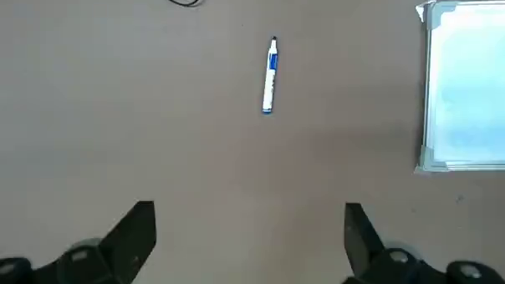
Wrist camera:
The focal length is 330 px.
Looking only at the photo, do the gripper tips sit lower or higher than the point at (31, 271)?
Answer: Higher
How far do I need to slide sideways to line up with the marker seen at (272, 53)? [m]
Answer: Right 0.006 metres
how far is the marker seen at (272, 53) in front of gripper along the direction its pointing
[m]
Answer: 0.429 metres
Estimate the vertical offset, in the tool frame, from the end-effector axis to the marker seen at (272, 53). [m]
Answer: Up 0.082 metres
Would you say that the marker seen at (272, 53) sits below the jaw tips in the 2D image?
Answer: No
